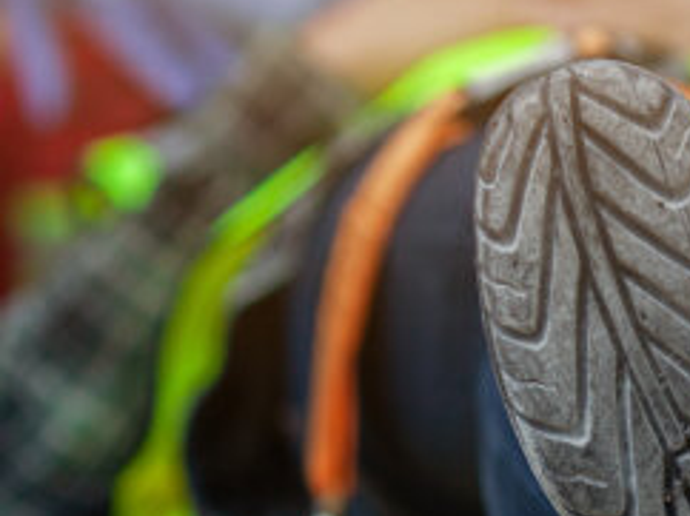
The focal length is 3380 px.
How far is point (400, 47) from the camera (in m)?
1.92
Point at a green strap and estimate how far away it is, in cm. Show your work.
Position in the image: (246, 232)
Opposite edges: (115, 488), (554, 32)
Span in pixels = √((554 - 115)² + (488 - 32)²) = 633 px
Actual span ≈ 34.4 cm
Distance from the camera = focal length · actual span / span in pixels = 3380 · 34.4 / 633 = 183.7 cm
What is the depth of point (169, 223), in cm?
189.2
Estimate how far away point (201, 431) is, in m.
1.79
